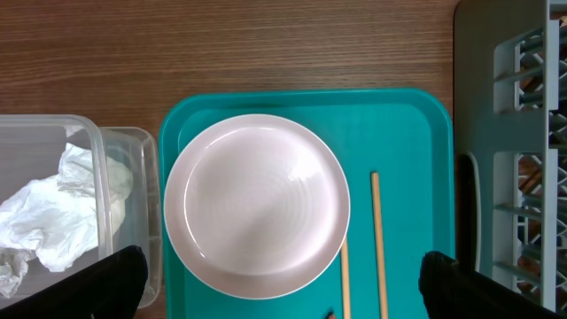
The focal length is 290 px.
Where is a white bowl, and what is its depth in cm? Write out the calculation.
Pixel: (257, 205)
Edge pixels: (164, 206), (349, 206)
Size in pixels = 349 - 164 = 185 px
Real size ≈ 18.5 cm
Depth = focal length × real size / size in pixels = 290 × 18.5 / 185 = 29.0 cm
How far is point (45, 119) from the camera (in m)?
0.201
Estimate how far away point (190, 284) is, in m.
0.307
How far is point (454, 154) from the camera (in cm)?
31.0
